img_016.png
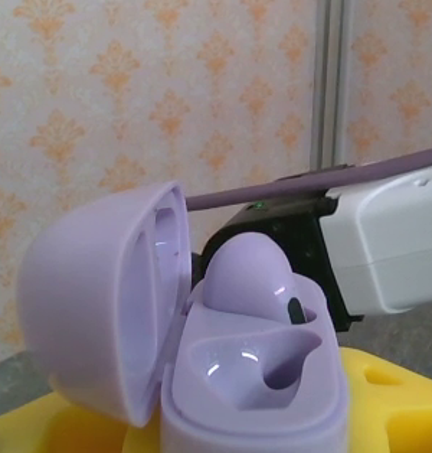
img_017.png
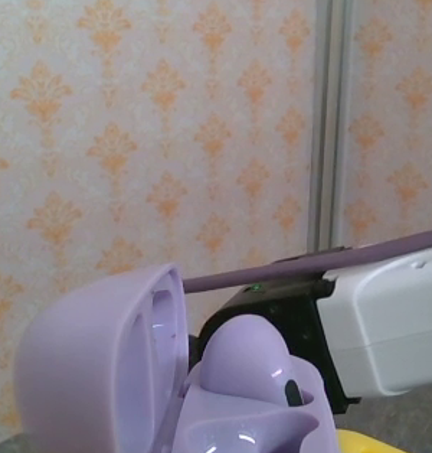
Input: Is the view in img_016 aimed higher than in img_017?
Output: no
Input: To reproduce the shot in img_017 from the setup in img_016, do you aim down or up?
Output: up
